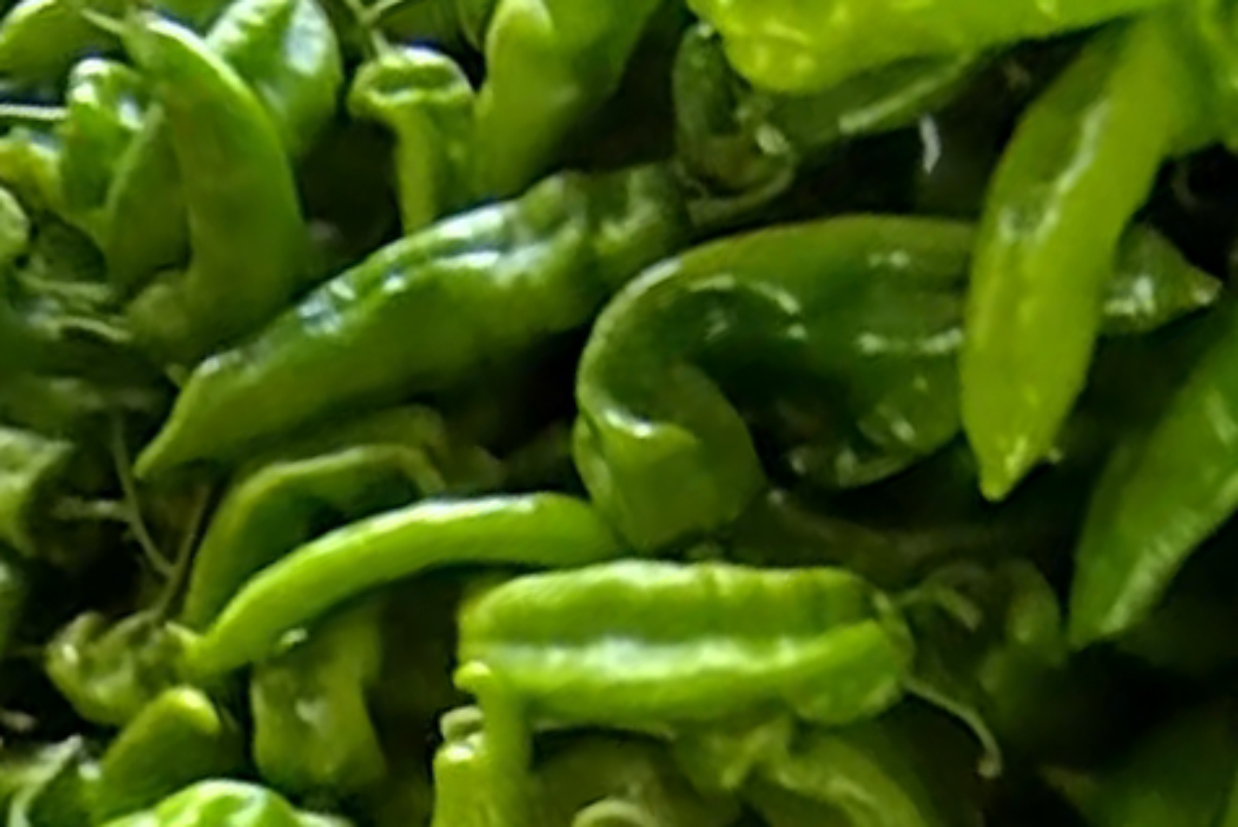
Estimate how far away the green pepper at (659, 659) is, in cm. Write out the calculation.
Edges: (459, 648), (913, 648)
Physical size ≈ 12.0 cm
Apparent size = 913 - 459 = 454 px
Focal length ≈ 1700 px
Distance = focal length × physical size / apparent size = 1700 × 12.0 / 454 = 44.9 cm
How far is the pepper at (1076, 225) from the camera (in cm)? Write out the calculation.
Edges: (1170, 17), (979, 486)
Physical size ≈ 12.7 cm
Apparent size = √((1170 - 979)² + (486 - 17)²) = 506 px
Distance = focal length × physical size / apparent size = 1700 × 12.7 / 506 = 42.7 cm
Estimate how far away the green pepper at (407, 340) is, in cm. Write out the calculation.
Edges: (139, 459), (682, 232)
Physical size ≈ 17.9 cm
Apparent size = √((682 - 139)² + (459 - 232)²) = 589 px
Distance = focal length × physical size / apparent size = 1700 × 17.9 / 589 = 51.7 cm
